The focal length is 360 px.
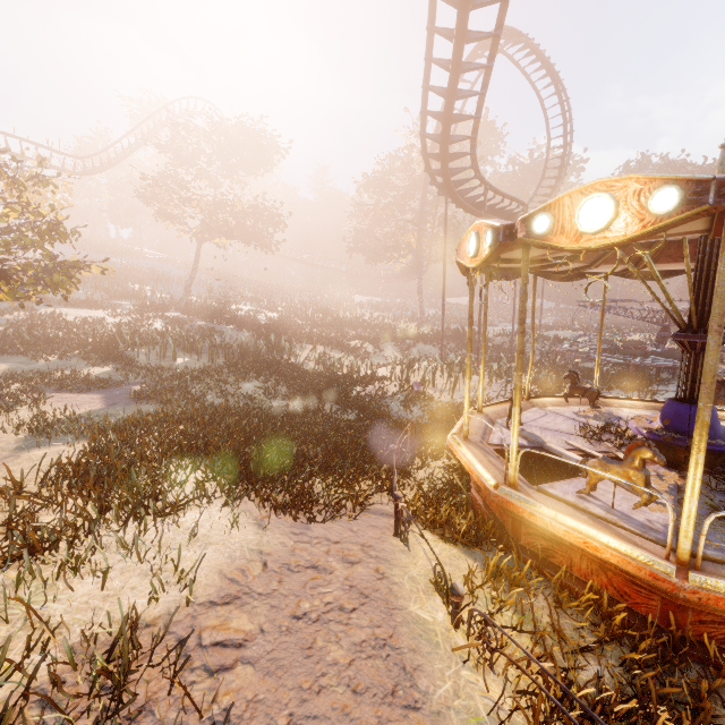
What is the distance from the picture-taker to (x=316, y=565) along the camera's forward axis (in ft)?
15.0

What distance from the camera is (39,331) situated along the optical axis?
16516 millimetres

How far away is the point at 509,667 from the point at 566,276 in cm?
891

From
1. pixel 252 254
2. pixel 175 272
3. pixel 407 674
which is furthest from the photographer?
pixel 252 254

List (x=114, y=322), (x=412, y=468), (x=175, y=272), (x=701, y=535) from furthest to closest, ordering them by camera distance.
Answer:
(x=175, y=272) > (x=114, y=322) > (x=412, y=468) > (x=701, y=535)

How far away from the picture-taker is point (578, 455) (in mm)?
6387

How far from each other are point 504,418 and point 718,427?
3.63m

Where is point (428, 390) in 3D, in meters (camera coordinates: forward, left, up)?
(15.27, -2.79, -1.17)

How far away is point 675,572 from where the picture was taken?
3539 mm

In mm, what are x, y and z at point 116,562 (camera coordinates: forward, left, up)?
(4000, 2719, -2206)

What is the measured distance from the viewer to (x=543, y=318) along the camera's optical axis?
7106cm

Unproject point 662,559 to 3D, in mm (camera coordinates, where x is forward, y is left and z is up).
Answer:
(3613, -2987, -1959)

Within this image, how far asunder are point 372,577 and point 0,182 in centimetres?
1245

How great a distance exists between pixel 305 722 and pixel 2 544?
4031 mm

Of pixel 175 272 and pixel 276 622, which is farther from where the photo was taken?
pixel 175 272

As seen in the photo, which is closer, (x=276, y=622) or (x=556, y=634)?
(x=276, y=622)

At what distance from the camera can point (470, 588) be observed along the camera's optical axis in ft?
15.2

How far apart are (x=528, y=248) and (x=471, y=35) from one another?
420 inches

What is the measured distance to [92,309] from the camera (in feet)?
78.1

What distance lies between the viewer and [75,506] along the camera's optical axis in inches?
188

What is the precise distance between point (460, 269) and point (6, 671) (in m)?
7.57

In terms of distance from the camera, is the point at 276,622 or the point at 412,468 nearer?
the point at 276,622

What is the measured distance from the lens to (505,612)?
4371mm
